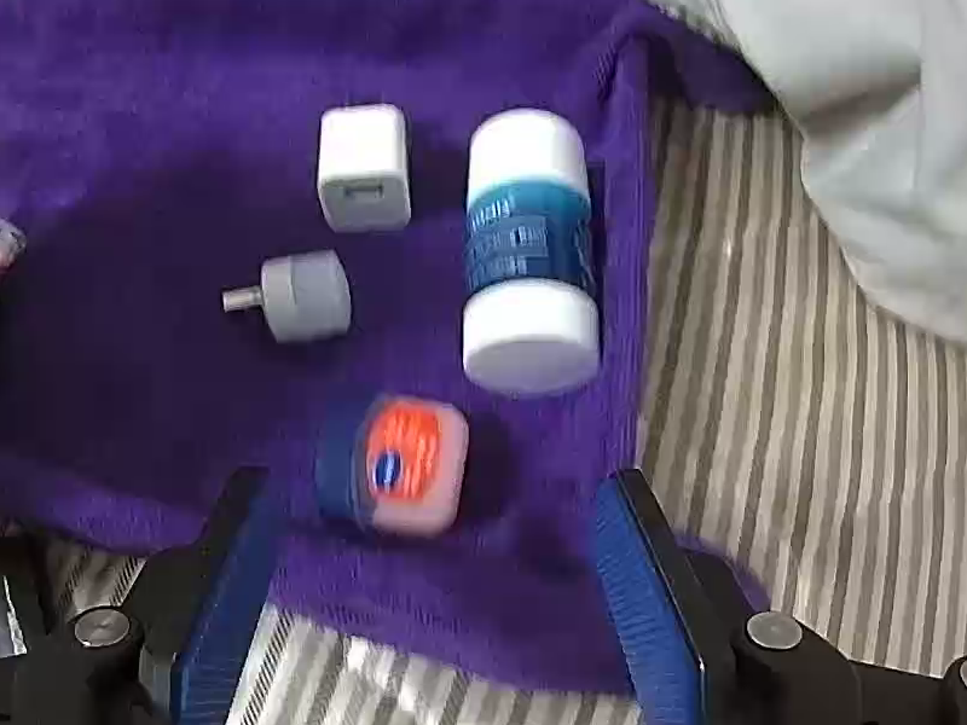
**Question:** Would the grey plug get closer to the centre if the camera's view shifted left?
[a] no
[b] yes
**Answer:** b

**Question:** To put the grey plug on the opposite side of the white-and-blue tube in the camera's view, should it be moved right or left?
[a] left
[b] right
**Answer:** b

**Question:** If the white-and-blue tube tows the white charger behind it, which way is the pair heading in the image, right or left?
[a] left
[b] right
**Answer:** b

